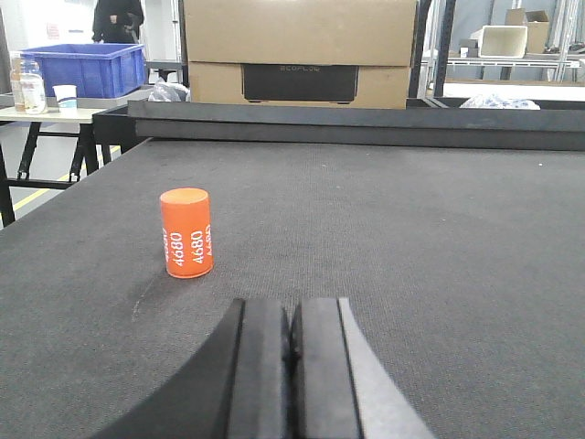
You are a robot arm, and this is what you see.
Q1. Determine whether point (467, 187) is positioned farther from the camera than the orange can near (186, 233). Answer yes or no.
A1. yes

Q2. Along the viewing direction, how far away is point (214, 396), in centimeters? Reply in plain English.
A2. Measured from the camera, point (214, 396) is 7.6 centimeters away.

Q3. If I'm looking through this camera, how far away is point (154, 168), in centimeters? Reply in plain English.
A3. The estimated depth of point (154, 168) from the camera is 78.7 centimeters.

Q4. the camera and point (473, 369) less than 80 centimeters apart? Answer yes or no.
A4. yes

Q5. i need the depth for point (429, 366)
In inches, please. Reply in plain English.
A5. The depth of point (429, 366) is 13.1 inches.

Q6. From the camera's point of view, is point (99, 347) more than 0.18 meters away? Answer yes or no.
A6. yes

